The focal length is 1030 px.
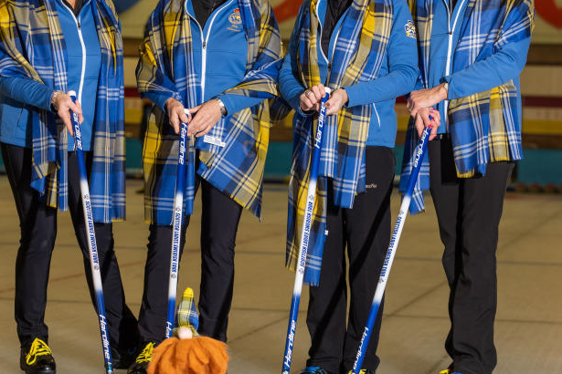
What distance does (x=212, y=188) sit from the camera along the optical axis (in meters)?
3.70

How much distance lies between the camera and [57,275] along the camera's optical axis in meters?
6.43

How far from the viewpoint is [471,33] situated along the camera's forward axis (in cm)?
358

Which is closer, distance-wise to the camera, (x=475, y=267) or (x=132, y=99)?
(x=475, y=267)

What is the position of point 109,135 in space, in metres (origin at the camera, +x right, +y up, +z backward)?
(-0.64, 0.19, -3.85)

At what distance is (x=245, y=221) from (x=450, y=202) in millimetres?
7269

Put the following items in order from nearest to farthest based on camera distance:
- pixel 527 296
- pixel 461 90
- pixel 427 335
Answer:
1. pixel 461 90
2. pixel 427 335
3. pixel 527 296

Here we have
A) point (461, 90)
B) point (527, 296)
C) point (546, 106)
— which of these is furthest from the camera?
point (546, 106)

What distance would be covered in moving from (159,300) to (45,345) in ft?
1.63

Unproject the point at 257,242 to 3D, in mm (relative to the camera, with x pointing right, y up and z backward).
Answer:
(-203, -471, -8832)

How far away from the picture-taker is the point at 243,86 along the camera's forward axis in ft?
12.0

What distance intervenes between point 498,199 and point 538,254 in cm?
476

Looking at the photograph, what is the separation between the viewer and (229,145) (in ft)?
12.1

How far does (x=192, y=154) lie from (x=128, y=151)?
19.9 meters

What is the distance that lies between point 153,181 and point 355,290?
0.84m

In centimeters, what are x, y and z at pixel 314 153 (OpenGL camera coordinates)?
(11, 11, -348)

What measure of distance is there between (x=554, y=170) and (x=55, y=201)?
1838 cm

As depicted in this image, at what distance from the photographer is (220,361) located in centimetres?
309

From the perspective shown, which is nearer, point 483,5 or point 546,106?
point 483,5

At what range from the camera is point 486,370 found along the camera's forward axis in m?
3.70

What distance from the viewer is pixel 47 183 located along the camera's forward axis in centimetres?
381

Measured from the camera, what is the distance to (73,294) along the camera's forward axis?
572 centimetres
